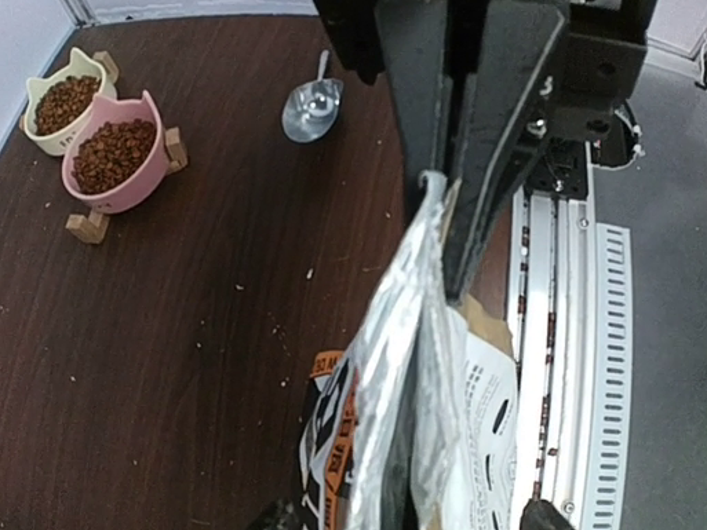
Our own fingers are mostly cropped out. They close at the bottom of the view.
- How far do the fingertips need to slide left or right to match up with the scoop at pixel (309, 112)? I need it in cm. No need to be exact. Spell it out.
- Ten centimetres to the left.
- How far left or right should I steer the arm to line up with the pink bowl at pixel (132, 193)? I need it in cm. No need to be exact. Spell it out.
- Twenty-eight centimetres to the left.
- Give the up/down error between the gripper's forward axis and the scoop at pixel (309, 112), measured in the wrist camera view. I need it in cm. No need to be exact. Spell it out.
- Six centimetres up.
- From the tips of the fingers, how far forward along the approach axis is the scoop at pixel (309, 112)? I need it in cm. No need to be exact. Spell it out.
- Forty-one centimetres.
